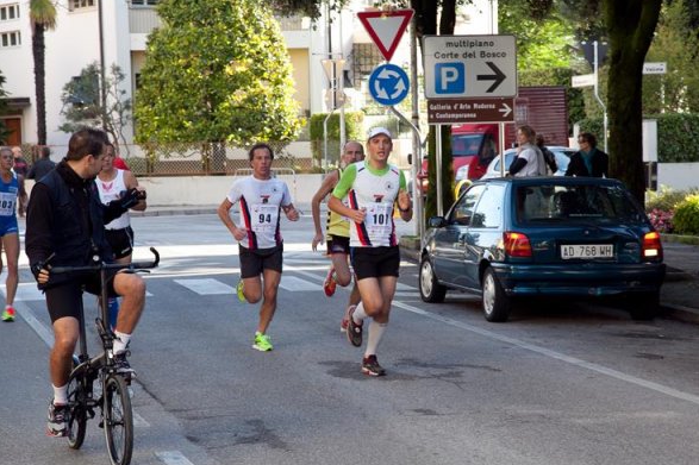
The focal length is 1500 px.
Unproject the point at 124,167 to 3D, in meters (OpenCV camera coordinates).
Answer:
(-2.02, -0.59, 13.51)

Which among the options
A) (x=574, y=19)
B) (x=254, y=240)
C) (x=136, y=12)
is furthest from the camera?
(x=136, y=12)

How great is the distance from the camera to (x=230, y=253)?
2512 centimetres

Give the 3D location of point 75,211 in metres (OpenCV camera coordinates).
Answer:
(-1.48, -0.12, 8.11)

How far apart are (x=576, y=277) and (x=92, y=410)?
6980mm

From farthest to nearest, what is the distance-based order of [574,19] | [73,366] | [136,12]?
[136,12]
[574,19]
[73,366]

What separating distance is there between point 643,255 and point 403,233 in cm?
1489

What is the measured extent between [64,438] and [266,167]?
4373 millimetres

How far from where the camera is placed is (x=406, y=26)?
22.2 m

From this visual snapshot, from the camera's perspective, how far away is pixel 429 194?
25335 mm

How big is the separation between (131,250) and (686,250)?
11732mm

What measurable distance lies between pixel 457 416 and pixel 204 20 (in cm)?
3870

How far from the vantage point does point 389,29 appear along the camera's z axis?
72.7 ft

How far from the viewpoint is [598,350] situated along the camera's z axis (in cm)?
1252

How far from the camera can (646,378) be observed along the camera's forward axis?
1082 cm

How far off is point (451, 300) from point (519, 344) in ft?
14.0

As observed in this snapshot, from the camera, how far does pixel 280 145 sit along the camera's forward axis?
47298 millimetres

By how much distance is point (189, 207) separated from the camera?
148 feet

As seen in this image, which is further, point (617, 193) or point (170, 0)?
point (170, 0)

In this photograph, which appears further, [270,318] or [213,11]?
[213,11]

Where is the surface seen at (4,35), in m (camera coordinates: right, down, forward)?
(-14.16, -8.10, 61.60)

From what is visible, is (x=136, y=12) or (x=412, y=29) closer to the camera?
(x=412, y=29)

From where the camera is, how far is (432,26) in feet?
81.5
